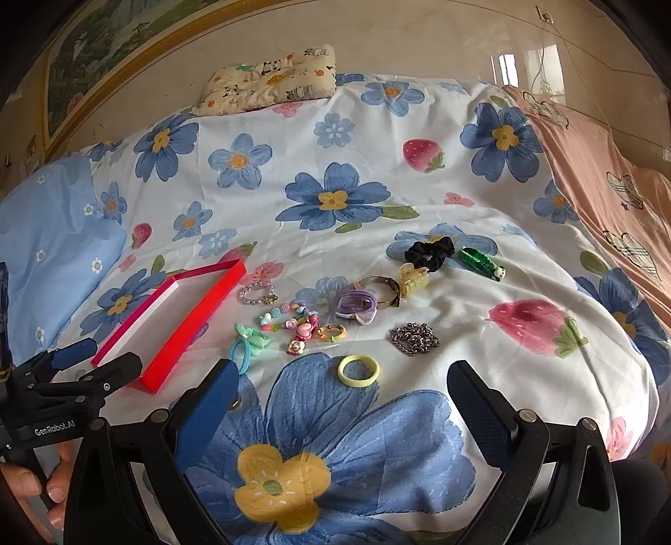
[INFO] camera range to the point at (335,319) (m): 0.306
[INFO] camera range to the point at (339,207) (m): 0.610
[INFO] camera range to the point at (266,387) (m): 0.219
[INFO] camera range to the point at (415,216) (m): 0.513
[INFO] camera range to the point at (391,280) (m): 0.336
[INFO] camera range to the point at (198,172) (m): 0.612
